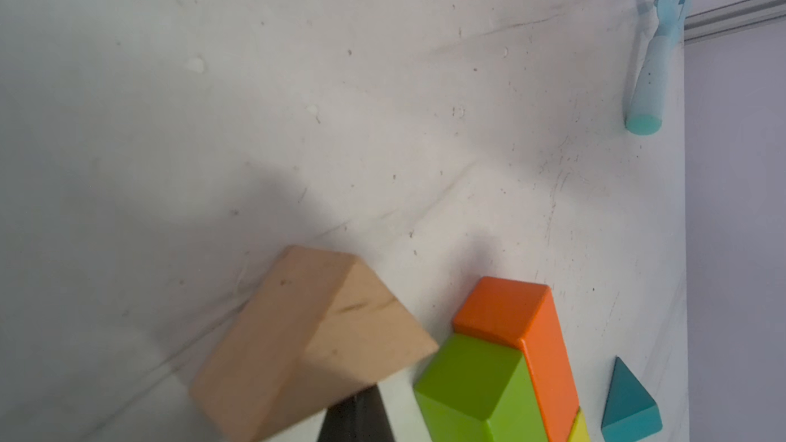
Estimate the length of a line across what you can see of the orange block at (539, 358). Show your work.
Actual size: about 6.7 cm
Opposite edges: (479, 280), (578, 409)
Apparent size = sqrt((578 - 479)^2 + (409 - 280)^2) = 163 px
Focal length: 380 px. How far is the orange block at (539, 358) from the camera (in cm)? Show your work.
Depth = focal length * actual size / apparent size = 380 * 6.7 / 163 = 15.6 cm
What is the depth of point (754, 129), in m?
0.559
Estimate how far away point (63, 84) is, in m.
0.074
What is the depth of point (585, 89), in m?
0.274
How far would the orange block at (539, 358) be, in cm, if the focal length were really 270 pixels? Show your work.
Depth = focal length * actual size / apparent size = 270 * 6.7 / 163 = 11.1 cm
